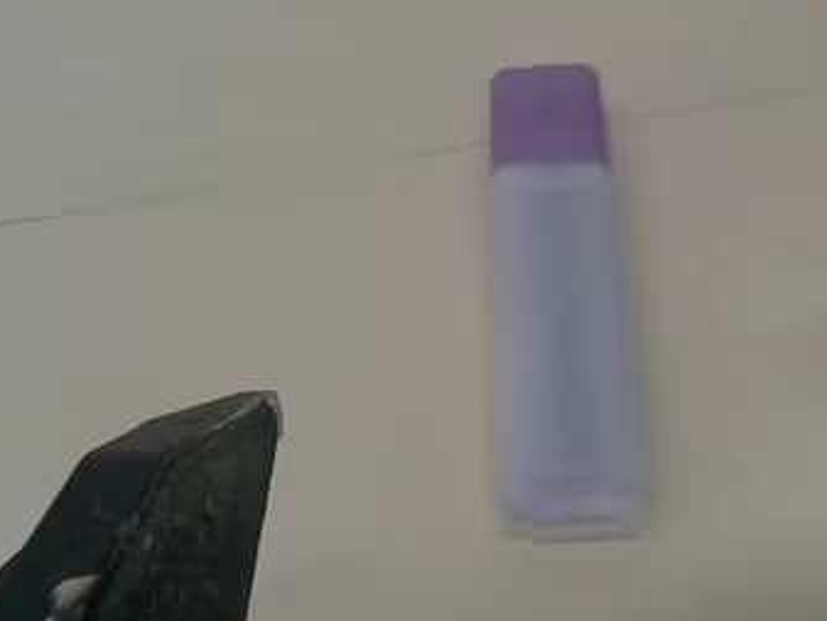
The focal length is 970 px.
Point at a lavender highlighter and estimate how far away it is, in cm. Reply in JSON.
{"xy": [558, 308], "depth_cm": 19.3}
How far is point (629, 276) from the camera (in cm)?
20.9
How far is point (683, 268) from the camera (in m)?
0.210
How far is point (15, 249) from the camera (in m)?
0.224
